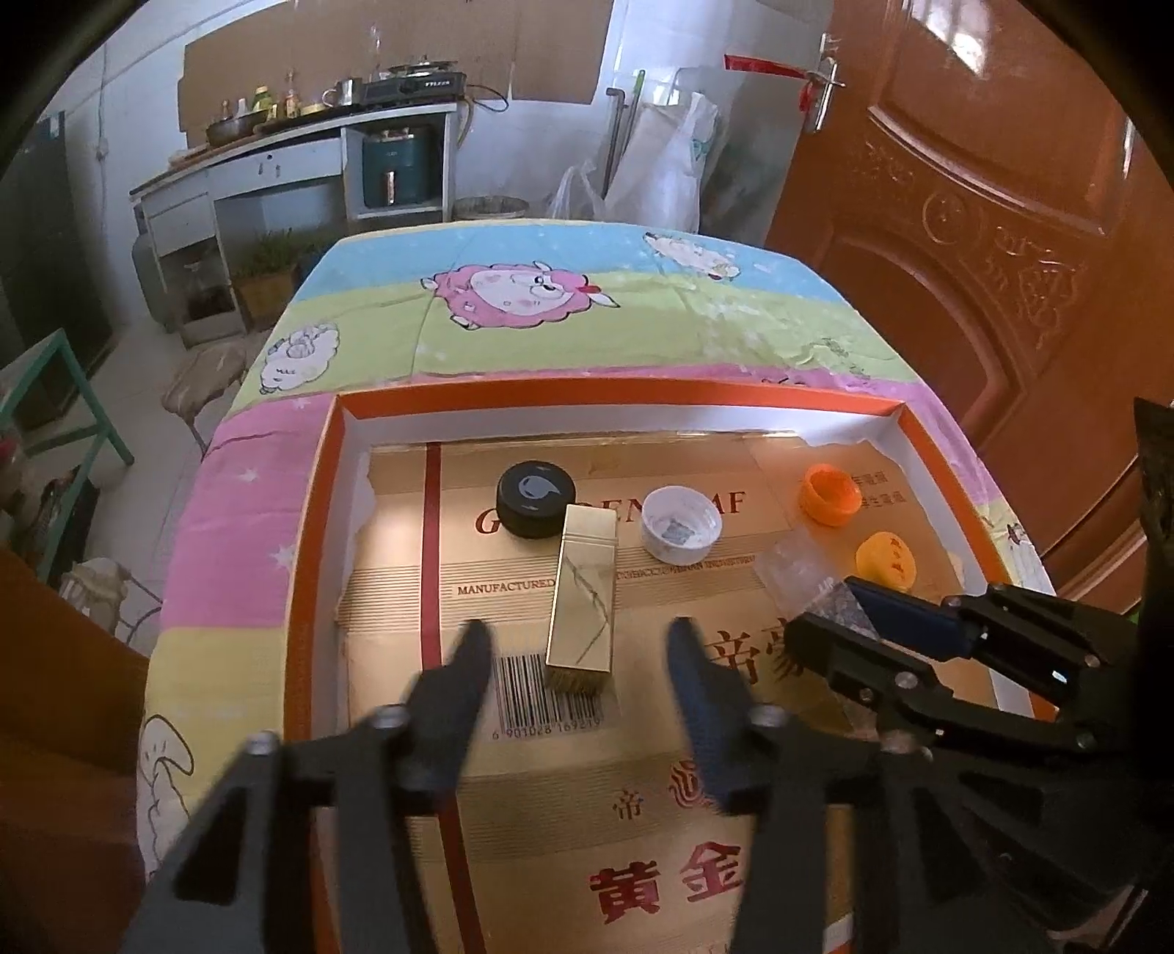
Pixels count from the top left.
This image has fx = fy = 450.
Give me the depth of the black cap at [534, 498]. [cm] 16.0 cm
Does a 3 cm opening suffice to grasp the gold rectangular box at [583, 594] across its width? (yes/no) yes
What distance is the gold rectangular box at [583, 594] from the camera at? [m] 0.131 m
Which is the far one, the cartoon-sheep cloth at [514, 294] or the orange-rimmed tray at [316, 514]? the cartoon-sheep cloth
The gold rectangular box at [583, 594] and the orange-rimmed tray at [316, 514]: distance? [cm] 9.2 cm
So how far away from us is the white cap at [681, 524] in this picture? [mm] 162 mm
